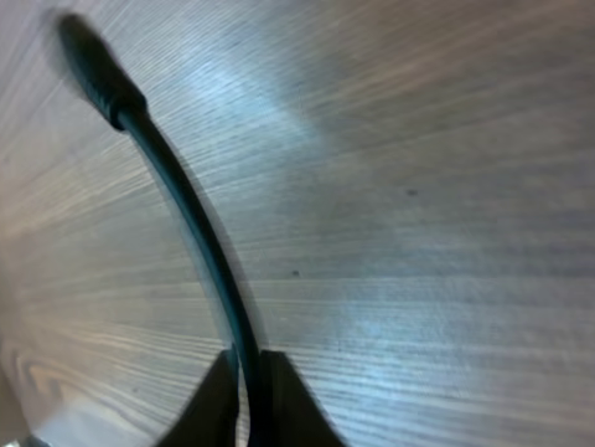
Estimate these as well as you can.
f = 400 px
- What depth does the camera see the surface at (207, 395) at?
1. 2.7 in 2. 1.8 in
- 1. 2.7 in
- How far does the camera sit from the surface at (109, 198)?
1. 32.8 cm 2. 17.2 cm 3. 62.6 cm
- 1. 32.8 cm
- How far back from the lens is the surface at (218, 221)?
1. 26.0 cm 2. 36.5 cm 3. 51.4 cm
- 1. 26.0 cm
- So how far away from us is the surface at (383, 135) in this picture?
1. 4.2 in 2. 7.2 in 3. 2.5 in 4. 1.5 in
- 2. 7.2 in
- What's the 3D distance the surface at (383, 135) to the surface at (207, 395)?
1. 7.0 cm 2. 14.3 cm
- 2. 14.3 cm
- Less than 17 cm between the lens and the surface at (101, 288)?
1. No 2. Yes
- 1. No
